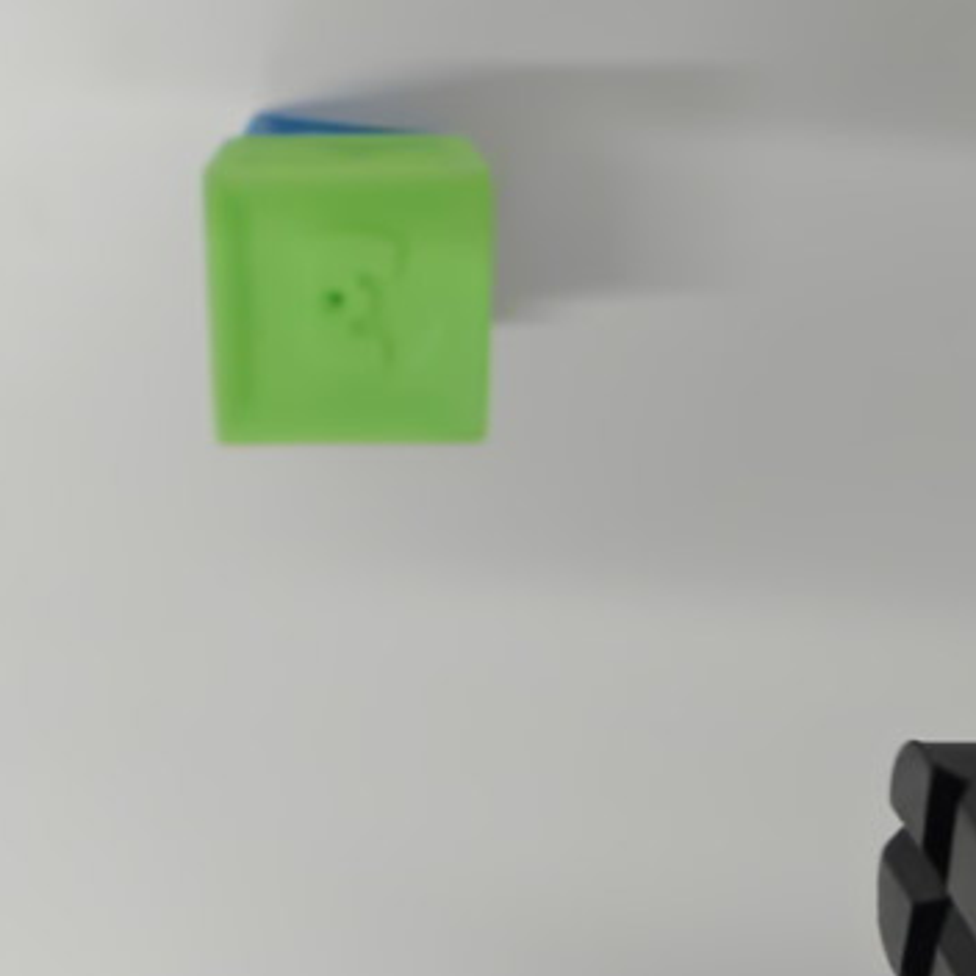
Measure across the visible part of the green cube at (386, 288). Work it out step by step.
Actual size ≈ 5.3 cm
Edge pixels: (212, 288), (489, 288)
Size in pixels = 489 - 212 = 277 px
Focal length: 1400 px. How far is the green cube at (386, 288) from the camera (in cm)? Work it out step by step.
Distance from the camera = focal length × actual size / size in pixels = 1400 × 5.3 / 277 = 26.8 cm
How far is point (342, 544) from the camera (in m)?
0.40
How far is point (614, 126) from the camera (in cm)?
36.3
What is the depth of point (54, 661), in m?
0.41
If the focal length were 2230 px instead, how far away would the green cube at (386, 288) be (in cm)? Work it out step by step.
Distance from the camera = focal length × actual size / size in pixels = 2230 × 5.3 / 277 = 42.7 cm
